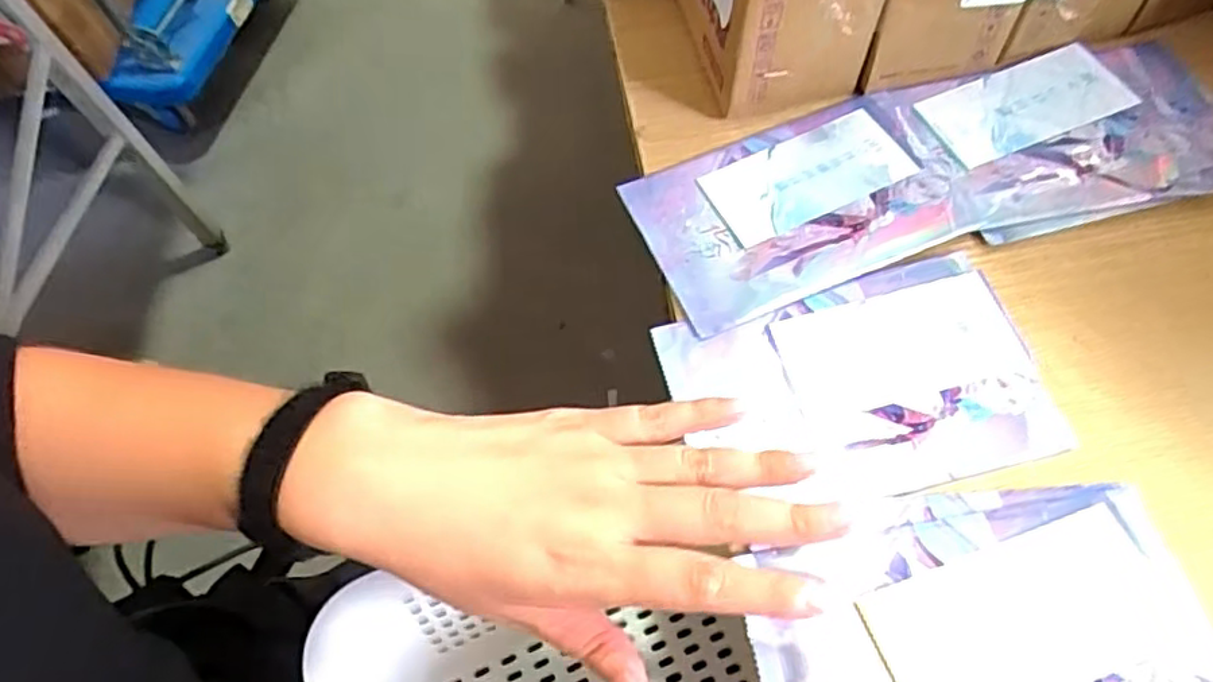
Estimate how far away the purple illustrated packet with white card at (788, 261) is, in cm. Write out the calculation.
Endpoints: (664, 277), (943, 167)
Actual size: about 17.2 cm
Apparent size = sqrt((943 - 664)^2 + (277 - 167)^2) = 300 px
Focal length: about 770 px
Depth = focal length * actual size / apparent size = 770 * 17.2 / 300 = 44.1 cm
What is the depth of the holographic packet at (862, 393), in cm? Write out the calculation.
Endpoints: (688, 443), (1032, 357)
Actual size: about 17.8 cm
Apparent size = sqrt((1032 - 688)^2 + (443 - 357)^2) = 355 px
Depth = focal length * actual size / apparent size = 770 * 17.8 / 355 = 38.6 cm
